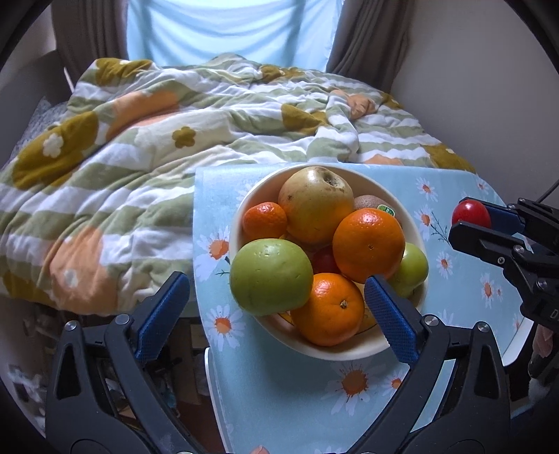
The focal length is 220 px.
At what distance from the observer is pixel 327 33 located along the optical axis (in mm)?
1021

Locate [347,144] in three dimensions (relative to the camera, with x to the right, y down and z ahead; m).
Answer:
(0.179, -0.179, 0.514)

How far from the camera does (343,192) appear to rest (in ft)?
0.576

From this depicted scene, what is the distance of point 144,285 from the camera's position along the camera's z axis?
0.333 metres

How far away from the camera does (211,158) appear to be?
0.516 meters

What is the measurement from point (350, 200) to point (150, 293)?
0.368 metres

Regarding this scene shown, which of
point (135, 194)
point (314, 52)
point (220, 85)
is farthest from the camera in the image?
point (314, 52)

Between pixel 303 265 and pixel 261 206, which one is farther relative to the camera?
pixel 261 206

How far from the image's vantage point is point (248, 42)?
1.002 m

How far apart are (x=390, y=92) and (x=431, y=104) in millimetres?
386

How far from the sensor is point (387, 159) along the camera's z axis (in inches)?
23.03

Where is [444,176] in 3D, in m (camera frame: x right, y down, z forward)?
(0.347, -0.079, 0.346)

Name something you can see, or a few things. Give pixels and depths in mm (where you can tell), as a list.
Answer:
- big green apple [271,276]: 110 mm
- striped flower quilt [140,157]: 462 mm
- cream bowl [353,349]: 133 mm
- small table [280,402]
- yellow pear [314,206]: 169 mm

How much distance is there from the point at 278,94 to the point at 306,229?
2.590 feet

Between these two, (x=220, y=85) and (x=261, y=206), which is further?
(x=220, y=85)

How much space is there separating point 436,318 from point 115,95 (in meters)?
0.910

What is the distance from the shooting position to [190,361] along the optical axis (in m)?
0.506

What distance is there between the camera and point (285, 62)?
1167 mm
